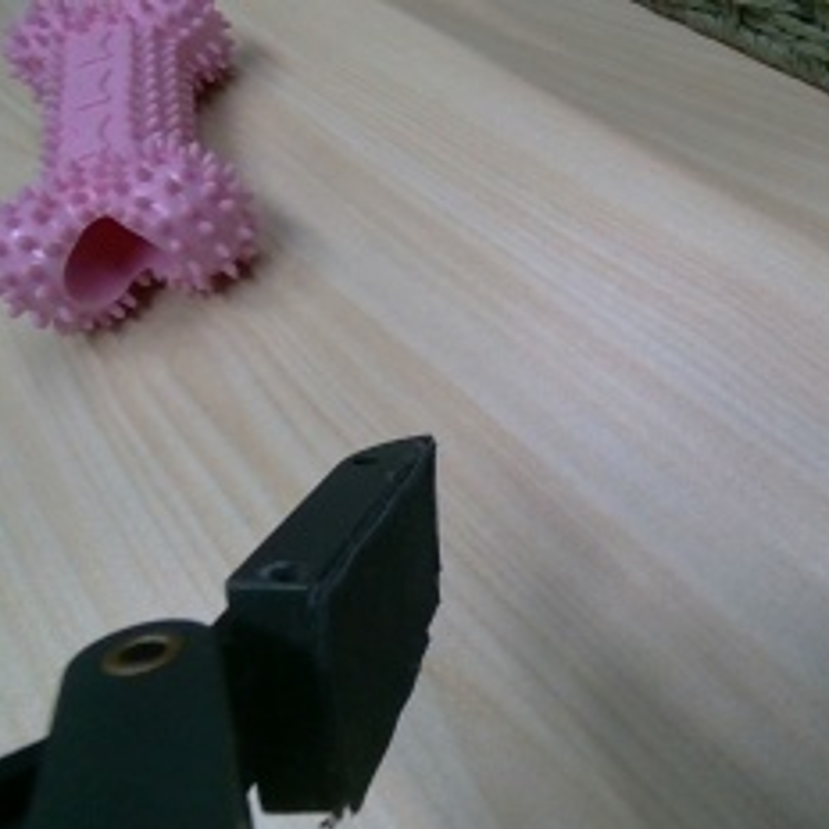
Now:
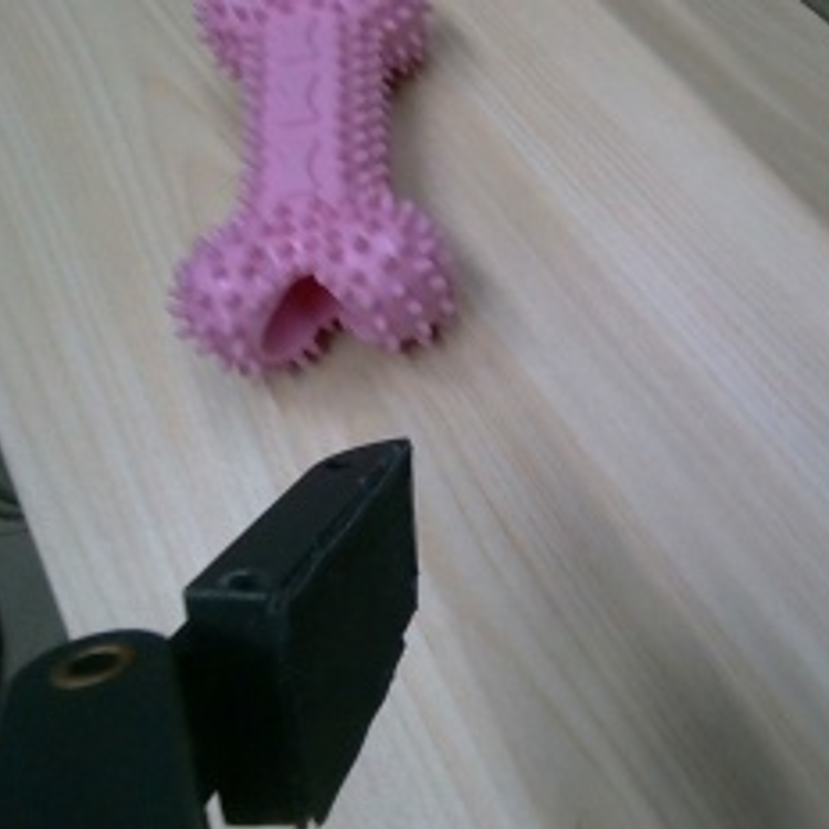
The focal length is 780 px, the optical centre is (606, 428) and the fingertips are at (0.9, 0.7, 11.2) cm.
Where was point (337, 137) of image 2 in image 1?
[128, 108]
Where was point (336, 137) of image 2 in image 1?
[126, 107]
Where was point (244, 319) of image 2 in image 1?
[41, 260]
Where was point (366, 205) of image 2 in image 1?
[151, 148]
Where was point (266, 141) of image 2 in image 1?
[62, 124]
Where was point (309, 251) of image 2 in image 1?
[99, 194]
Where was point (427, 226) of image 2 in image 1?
[210, 158]
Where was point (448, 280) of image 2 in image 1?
[241, 207]
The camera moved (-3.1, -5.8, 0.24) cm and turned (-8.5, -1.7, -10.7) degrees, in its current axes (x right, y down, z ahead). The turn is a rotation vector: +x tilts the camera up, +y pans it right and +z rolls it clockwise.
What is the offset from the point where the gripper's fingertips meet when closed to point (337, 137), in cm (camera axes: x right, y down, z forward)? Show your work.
Same point in image 1: (128, 108)
Lens distortion: small
With the camera's turn undone = (128, 108) rotated by (8.5, 1.7, 10.7) degrees = (203, -119)
Disparity in y = -119 - 137 = -256 px
Pixels from centre = -119 - 428 = -547 px
Depth = (focal length · move down - pixels from centre · move ahead) / disparity = (780 · (-5.8) - (-547) · 0.24) / (-256) = (-4524 - (-131.28)) / (-256) = -4392.72 / (-256) = 17.2 cm
Right of the camera = (x - centre x) · depth / focal length = (337 - 606) · 17.2 / 780 = -5.9 cm
Down from the camera = (y - centre y) · depth / focal length = (137 - 428) · 17.2 / 780 = -6.4 cm
From the fingertips = (right, down, depth) - fingertips = (-5.9, -6.4, 17.2) - (0.9, 0.7, 11.2) = (-6.8, -7.1, 6.0) cm
Between the fingers? no
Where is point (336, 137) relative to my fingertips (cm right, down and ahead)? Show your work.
Same point in image 1: (126, 107)
Lens distortion: small
With the camera's turn undone = (126, 107) rotated by (8.5, 1.7, 10.7) degrees = (201, -121)
Disparity in y = -121 - 137 = -258 px
Pixels from centre = -121 - 428 = -549 px
Depth = (focal length · move down - pixels from centre · move ahead) / disparity = (780 · (-5.8) - (-549) · 0.24) / (-258) = (-4524 - (-131.76)) / (-258) = -4392.24 / (-258) = 17.0 cm
Right of the camera = (x - centre x) · depth / focal length = (336 - 606) · 17.0 / 780 = -5.9 cm
Down from the camera = (y - centre y) · depth / focal length = (137 - 428) · 17.0 / 780 = -6.3 cm
From the fingertips = (right, down, depth) - fingertips = (-5.9, -6.3, 17.0) - (0.9, 0.7, 11.2) = (-6.8, -7.0, 5.8) cm
Between the fingers? no
